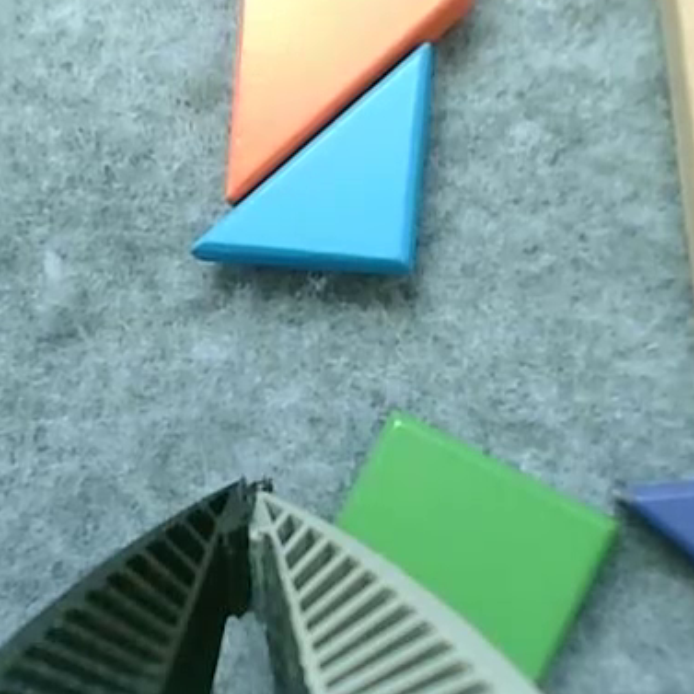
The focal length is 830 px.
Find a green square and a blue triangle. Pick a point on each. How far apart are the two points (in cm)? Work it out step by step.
Green square: at (510, 551), depth: about 11.8 cm
Blue triangle: at (339, 208), depth: about 12.5 cm
Difference across the image: about 5.5 cm
Depth difference = 12.5 - 11.8 = 0.7 cm
Straight-line distance = sqrt(difference across the image^2 + depth difference^2) = sqrt(5.5^2 + 0.7^2) = 5.5 cm
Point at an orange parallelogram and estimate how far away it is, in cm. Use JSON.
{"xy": [335, 11], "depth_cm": 12.7}
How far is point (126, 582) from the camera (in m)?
0.104
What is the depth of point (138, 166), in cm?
13.9
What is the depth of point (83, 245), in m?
0.141
